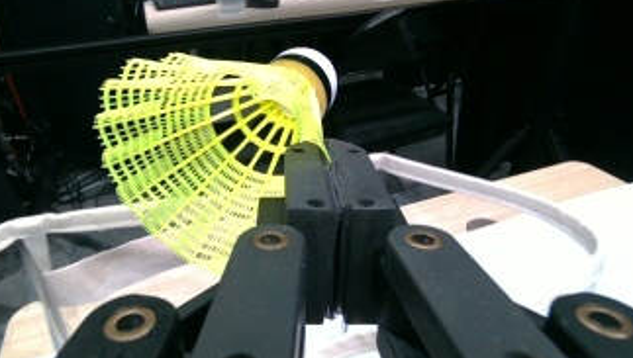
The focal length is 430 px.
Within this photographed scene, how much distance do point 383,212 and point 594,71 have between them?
1466mm

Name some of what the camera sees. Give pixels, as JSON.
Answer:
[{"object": "yellow mesh shuttlecock", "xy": [206, 151]}]

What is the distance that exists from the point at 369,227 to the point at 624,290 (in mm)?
462

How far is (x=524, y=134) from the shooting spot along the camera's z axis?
4.847 ft

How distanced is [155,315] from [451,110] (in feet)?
4.66

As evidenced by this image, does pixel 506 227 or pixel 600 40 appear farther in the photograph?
pixel 600 40

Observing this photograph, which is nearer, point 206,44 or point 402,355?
point 402,355

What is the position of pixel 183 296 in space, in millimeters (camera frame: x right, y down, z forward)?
(-138, 121, 432)

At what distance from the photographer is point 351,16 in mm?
1066

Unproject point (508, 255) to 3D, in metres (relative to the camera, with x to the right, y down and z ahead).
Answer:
(0.208, 0.083, 0.472)

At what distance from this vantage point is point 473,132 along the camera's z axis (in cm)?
149.3

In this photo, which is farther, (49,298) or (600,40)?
(600,40)

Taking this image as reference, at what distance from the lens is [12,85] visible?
1.53 meters

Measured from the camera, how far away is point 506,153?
1492 mm

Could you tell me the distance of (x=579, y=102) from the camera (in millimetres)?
1351

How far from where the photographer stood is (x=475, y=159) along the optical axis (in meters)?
1.56

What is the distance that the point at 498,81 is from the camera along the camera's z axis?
4.587 ft

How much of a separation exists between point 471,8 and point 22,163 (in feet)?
5.69
